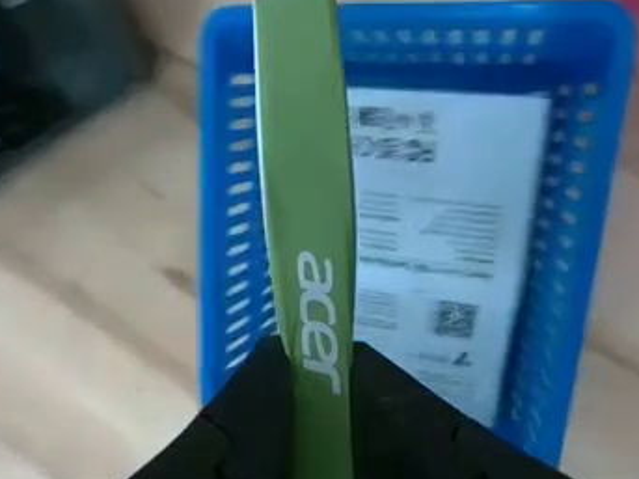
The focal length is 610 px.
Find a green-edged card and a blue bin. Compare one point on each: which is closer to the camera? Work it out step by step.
Green-edged card: pixel (302, 200), depth ≈ 9.7 cm
Blue bin: pixel (554, 32), depth ≈ 15.0 cm
Compare the depths: 9.7 < 15.0
Answer: green-edged card
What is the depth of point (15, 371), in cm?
31.6
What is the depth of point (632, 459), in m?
0.22
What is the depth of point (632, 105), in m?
0.19
